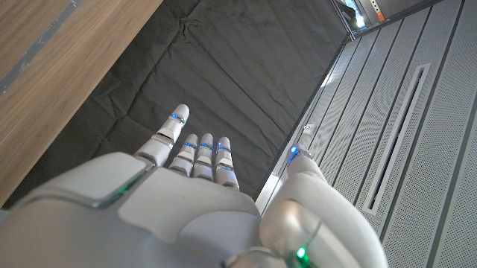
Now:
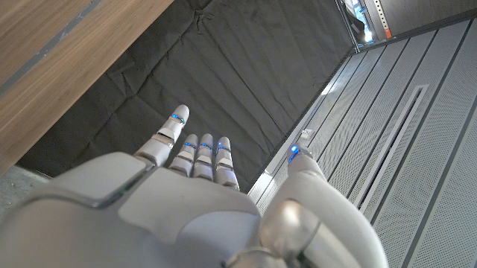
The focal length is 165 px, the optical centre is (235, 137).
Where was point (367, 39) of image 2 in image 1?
[359, 25]
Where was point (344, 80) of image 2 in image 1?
[341, 70]
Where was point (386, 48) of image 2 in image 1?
[380, 31]
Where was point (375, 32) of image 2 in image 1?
[367, 17]
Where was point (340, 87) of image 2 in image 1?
[338, 77]
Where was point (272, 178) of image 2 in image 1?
[278, 181]
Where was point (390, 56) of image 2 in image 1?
[386, 40]
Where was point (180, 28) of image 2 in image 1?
[166, 39]
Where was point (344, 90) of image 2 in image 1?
[342, 80]
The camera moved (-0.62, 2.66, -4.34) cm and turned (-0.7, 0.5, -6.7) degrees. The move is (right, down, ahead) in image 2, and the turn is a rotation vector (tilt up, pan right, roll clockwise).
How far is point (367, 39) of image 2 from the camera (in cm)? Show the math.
Match in image 1: (359, 25)
Lens distortion: small, but non-square pixels can throw off triangulation
Depth by eye ~ 208.4 cm
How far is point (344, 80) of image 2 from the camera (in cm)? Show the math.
Match in image 1: (341, 70)
Lens distortion: small
Corrected for the turn = (341, 70) rotated by (0.7, -0.5, 6.7) degrees = (347, 81)
Disparity in x = 347 - 344 = 3 px, too small to triangulate
Depth by eye ~ 212.9 cm
